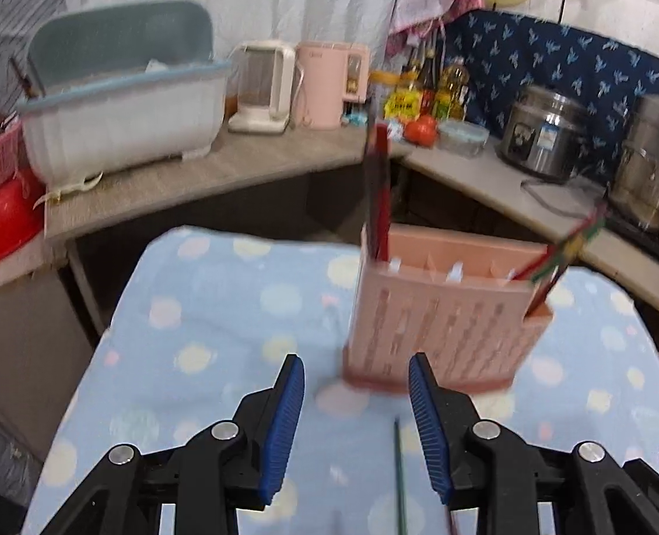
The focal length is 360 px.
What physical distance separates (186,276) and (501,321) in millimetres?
361

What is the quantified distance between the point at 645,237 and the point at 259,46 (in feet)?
3.333

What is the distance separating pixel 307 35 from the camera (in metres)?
0.917

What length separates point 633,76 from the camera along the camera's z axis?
27.62 inches

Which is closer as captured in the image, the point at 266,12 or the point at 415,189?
the point at 266,12

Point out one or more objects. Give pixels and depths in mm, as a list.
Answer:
- blue dotted cloth [215,334]: 369 mm
- pink slotted utensil holder [442,322]: 273 mm
- rice cooker [547,136]: 805 mm
- wooden counter [215,171]: 596 mm
- dish rack [122,106]: 466 mm
- green chopstick [402,526]: 223 mm

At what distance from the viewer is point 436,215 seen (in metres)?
0.978

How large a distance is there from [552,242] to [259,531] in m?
0.730

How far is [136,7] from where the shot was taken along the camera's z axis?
1.552ft

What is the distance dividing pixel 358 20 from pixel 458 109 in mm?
454

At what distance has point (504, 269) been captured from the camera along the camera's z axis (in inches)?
12.36

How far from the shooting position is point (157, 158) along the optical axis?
1.946ft

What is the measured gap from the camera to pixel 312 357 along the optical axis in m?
0.358

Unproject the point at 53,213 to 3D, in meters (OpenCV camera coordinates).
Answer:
(-0.439, -0.085, 0.440)

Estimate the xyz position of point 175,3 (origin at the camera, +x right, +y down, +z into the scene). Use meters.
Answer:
(-0.313, -0.513, 0.515)

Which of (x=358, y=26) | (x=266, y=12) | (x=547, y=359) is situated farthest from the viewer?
(x=358, y=26)

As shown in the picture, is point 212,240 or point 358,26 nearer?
point 212,240

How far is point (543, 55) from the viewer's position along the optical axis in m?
0.922
